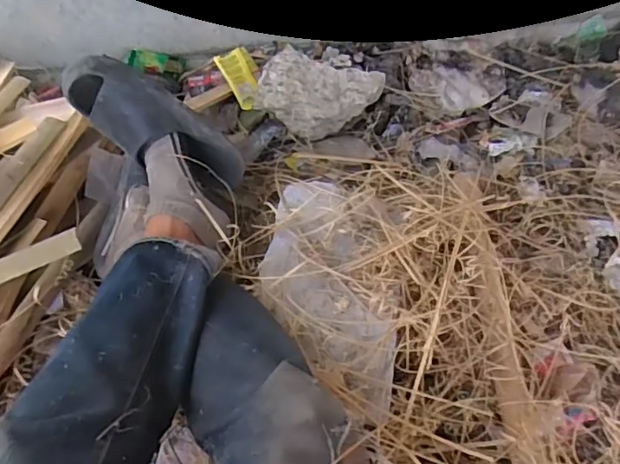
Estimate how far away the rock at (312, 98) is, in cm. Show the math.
Endpoints: (263, 66), (378, 99)
Real size: about 23.5 cm
Size in the image = sqrt((378 - 263)^2 + (99 - 66)^2) = 120 px
Focal length: about 540 px
Distance from the camera = focal length * real size / size in the image = 540 * 23.5 / 120 = 105.8 cm
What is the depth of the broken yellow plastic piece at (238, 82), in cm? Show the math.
Endpoints: (220, 55), (251, 109)
Real size: about 12.7 cm
Size in the image = sqrt((251 - 220)^2 + (109 - 55)^2) = 62 px
Distance from the camera = focal length * real size / size in the image = 540 * 12.7 / 62 = 110.6 cm
